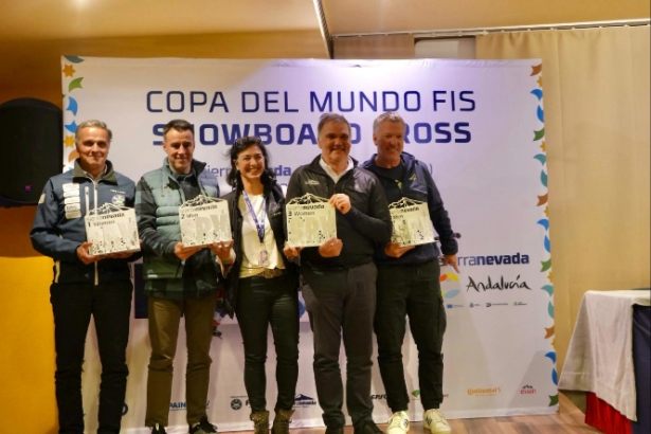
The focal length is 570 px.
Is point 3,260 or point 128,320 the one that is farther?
point 3,260

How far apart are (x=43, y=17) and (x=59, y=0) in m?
0.25

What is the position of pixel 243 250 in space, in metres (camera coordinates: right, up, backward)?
(-0.37, -0.15, -2.57)

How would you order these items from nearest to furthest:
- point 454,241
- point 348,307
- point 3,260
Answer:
point 348,307 → point 454,241 → point 3,260

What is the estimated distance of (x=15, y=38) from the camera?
3227 millimetres

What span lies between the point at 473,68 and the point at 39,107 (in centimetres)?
250

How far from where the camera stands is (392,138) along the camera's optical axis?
273 cm

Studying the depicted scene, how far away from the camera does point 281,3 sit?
9.91 ft

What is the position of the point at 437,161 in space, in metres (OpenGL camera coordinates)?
(0.64, 0.32, -3.21)

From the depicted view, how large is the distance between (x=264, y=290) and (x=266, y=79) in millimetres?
1277

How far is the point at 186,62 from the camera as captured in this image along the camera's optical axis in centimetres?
314

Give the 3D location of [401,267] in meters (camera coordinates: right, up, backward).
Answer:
(0.36, -0.24, -2.69)

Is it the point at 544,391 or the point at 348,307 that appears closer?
the point at 348,307

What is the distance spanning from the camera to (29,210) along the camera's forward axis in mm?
3645

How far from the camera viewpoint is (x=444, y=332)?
2893mm

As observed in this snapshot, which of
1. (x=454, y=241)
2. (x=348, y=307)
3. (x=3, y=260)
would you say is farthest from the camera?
(x=3, y=260)

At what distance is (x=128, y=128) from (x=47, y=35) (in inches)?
30.6

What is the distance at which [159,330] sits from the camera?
2568mm

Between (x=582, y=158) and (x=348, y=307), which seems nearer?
(x=348, y=307)

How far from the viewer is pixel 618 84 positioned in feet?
12.5

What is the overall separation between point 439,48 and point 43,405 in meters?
3.46

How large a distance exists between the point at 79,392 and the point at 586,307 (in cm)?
252

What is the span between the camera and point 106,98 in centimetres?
306
